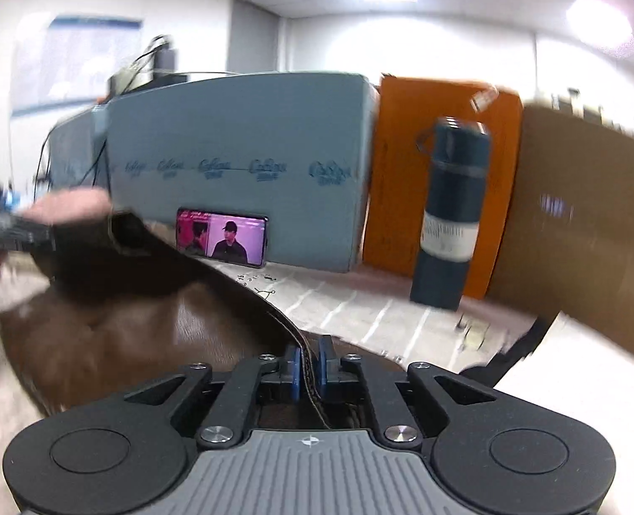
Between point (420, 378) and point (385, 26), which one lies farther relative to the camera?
point (385, 26)

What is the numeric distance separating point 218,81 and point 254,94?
0.064 metres

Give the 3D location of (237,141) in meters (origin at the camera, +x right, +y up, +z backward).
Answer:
(-0.110, 0.162, -0.405)

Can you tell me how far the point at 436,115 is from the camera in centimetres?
34.4

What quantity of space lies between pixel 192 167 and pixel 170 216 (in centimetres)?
9.8

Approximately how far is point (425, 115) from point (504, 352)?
29.3 centimetres

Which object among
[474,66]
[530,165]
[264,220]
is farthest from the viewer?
[474,66]

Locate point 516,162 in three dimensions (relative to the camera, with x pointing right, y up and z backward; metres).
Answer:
(0.248, 0.120, -0.319)

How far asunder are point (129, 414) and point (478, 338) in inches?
13.12

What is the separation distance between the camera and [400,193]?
40.4 centimetres

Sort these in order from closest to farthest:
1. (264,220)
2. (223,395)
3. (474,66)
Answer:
(223,395) → (264,220) → (474,66)

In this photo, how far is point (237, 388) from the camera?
0.242 feet

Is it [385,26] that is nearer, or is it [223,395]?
[223,395]

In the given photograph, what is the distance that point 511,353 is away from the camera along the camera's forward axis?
0.894 feet

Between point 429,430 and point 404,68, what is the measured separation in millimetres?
3979

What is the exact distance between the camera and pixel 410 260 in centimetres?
41.9

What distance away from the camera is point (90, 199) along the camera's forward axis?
0.425 meters

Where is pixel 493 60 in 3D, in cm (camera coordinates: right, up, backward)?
(199.2, 223.8, -259.2)

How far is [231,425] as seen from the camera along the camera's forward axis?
5.9 cm

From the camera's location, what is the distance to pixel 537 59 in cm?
229.6

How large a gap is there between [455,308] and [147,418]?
1.181 feet

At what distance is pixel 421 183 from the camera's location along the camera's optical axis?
15.04 inches

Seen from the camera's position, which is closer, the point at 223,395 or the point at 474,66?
the point at 223,395
